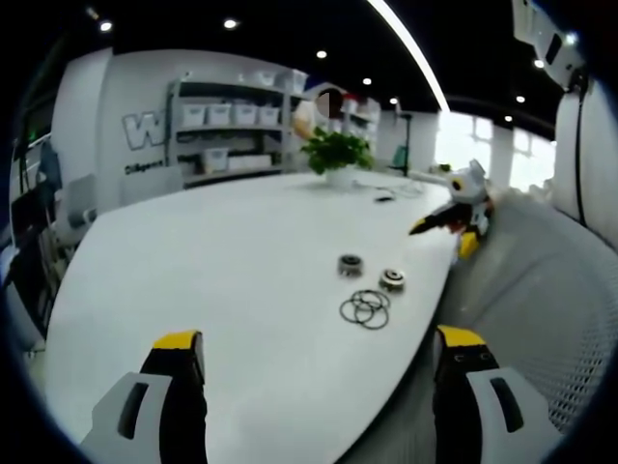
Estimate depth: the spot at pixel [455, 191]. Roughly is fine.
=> 32 centimeters.
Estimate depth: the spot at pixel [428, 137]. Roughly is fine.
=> 423 centimeters.
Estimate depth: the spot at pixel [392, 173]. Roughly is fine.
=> 215 centimeters.
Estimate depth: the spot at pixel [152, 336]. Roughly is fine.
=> 16 centimeters.
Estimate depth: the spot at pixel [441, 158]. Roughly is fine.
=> 412 centimeters.
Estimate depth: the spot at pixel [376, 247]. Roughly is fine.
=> 41 centimeters.
